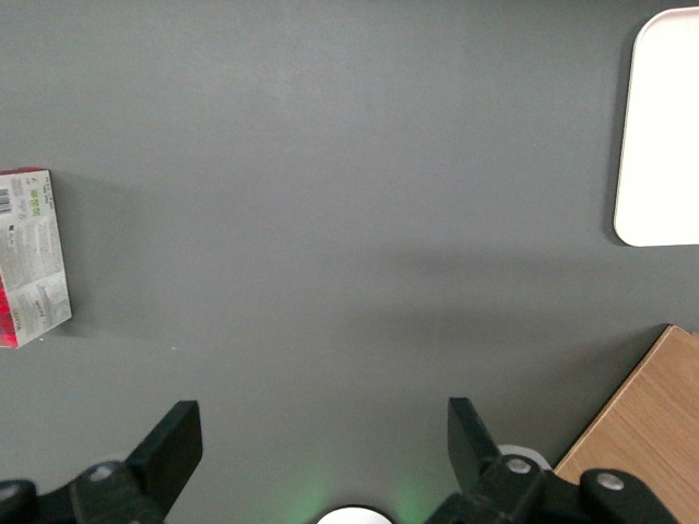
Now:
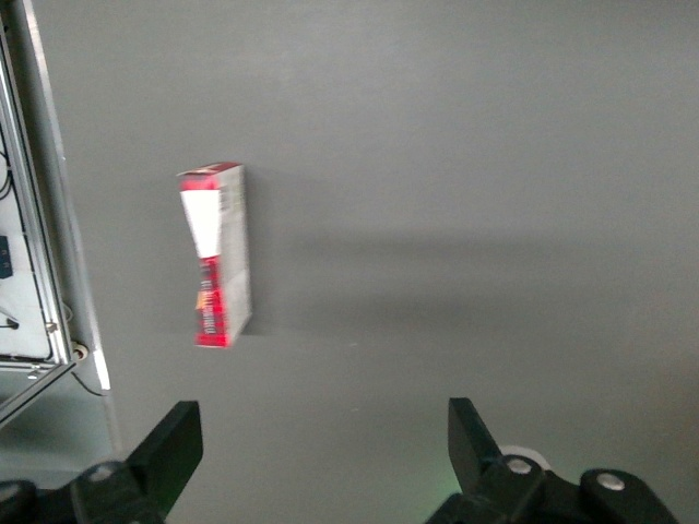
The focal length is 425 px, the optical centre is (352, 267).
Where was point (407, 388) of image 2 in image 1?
[230, 393]
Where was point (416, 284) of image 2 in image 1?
[226, 290]
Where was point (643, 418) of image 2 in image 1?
hidden
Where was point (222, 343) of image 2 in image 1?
[10, 343]
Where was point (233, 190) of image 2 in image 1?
[28, 194]
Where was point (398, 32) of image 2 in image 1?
[182, 47]
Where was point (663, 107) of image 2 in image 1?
[438, 125]
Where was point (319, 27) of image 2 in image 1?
[108, 40]
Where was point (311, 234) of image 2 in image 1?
[122, 239]
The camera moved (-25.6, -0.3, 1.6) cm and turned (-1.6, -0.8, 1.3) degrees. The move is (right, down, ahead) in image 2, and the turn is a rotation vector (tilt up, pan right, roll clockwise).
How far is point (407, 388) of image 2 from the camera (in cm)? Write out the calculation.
In image 1: (230, 393)
Lens distortion: small
Corrected for the turn = (230, 393) rotated by (1.6, 0.8, -1.3) degrees = (240, 382)
Parallax in x = 240 - 407 = -167 px
Pixels from centre = 240 - 352 = -112 px
Depth = (focal length · move right - pixels from centre · move ahead) / parallax = (425 · (-25.6) - (-112) · 1.6) / (-167) = (-10880 - (-179.2)) / (-167) = -10700.8 / (-167) = 64.1 cm
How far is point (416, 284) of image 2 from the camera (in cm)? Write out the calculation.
In image 1: (226, 290)
Lens distortion: small
Corrected for the turn = (226, 290) rotated by (1.6, 0.8, -1.3) degrees = (233, 281)
Parallax in x = 233 - 416 = -183 px
Pixels from centre = 233 - 352 = -119 px
Depth = (focal length · move right - pixels from centre · move ahead) / parallax = (425 · (-25.6) - (-119) · 1.6) / (-183) = (-10880 - (-190.4)) / (-183) = -10689.6 / (-183) = 58.4 cm
